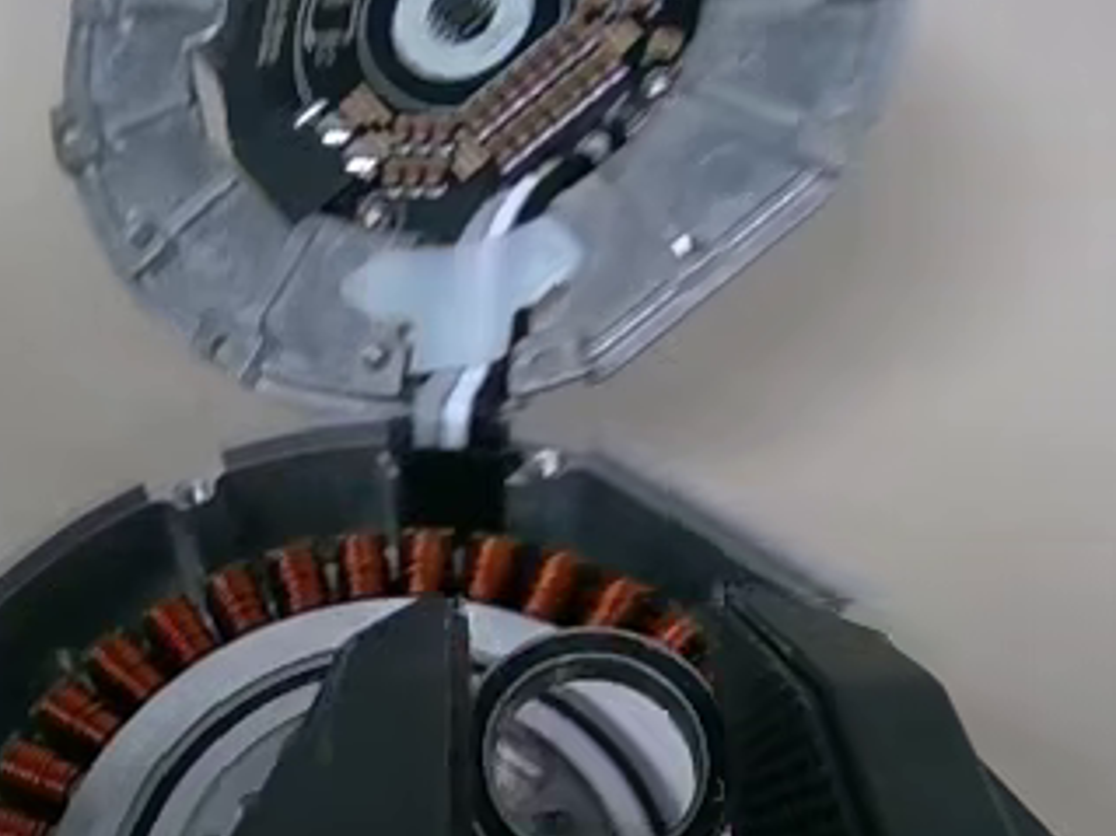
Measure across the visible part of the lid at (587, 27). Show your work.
Physical size ≈ 9.1 cm
Opposite edges: (75, 27), (900, 27)
Size in the image = 900 - 75 = 825 px
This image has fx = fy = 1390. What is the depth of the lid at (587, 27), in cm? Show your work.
Depth = focal length * physical size / size in the image = 1390 * 9.1 / 825 = 15.3 cm
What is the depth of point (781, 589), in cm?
12.3
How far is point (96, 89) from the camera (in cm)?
15.7
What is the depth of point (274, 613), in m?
0.132
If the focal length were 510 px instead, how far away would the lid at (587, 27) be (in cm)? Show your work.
Depth = focal length * physical size / size in the image = 510 * 9.1 / 825 = 5.6 cm
